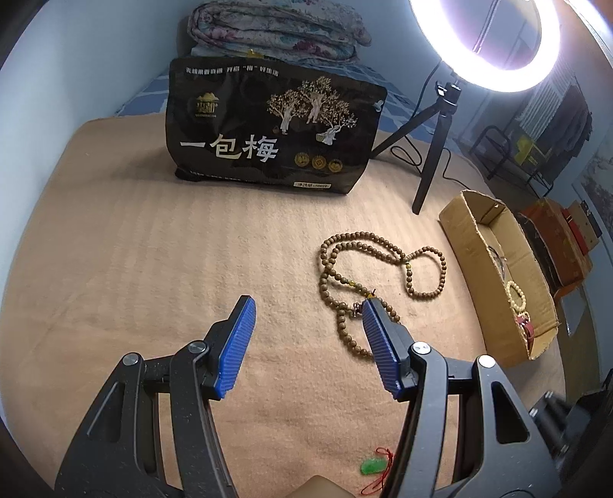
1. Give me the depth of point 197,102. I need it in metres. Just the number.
0.194
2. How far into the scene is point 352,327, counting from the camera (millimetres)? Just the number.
205
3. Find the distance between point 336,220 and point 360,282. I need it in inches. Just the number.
3.2
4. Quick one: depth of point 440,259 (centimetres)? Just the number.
27.4
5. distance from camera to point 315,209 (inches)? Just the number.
11.0
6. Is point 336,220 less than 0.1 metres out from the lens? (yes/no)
No.
